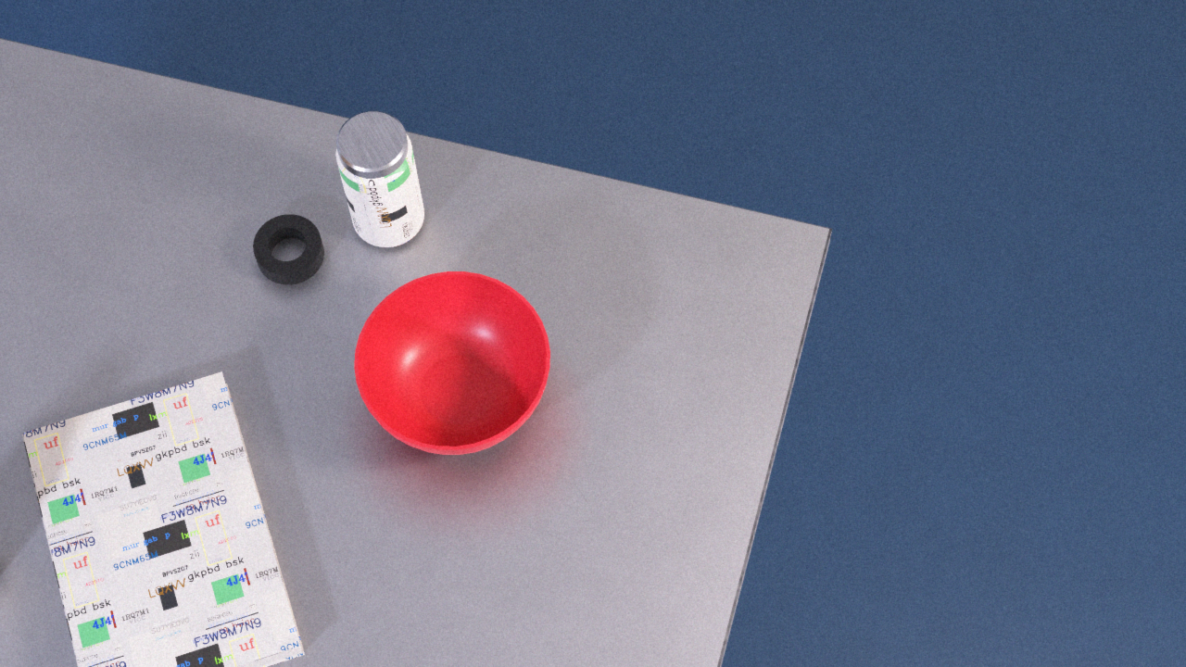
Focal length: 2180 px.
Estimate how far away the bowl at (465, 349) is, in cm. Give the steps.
Actual span ≈ 15.4 cm
Edges: (386, 429), (520, 294)
Span in the image = √((520 − 386)² + (429 − 294)²) = 190 px
Depth = focal length × actual span / span in the image = 2180 × 15.4 / 190 = 176.7 cm
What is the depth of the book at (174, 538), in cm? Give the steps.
Actual span ≈ 16.9 cm
Edges: (56, 573), (264, 513)
Span in the image = √((264 − 56)² + (573 − 513)²) = 216 px
Depth = focal length × actual span / span in the image = 2180 × 16.9 / 216 = 170.6 cm
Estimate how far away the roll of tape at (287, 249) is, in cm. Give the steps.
Actual span ≈ 5.6 cm
Edges: (256, 258), (320, 240)
Span in the image = √((320 − 256)² + (258 − 240)²) = 66 px
Depth = focal length × actual span / span in the image = 2180 × 5.6 / 66 = 185.0 cm
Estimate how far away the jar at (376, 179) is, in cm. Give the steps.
Actual span ≈ 5.9 cm
Edges: (344, 187), (415, 170)
Span in the image = √((415 − 344)² + (187 − 170)²) = 73 px
Depth = focal length × actual span / span in the image = 2180 × 5.9 / 73 = 176.2 cm
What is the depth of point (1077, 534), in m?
2.676
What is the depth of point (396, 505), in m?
1.765
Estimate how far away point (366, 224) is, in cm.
182.7
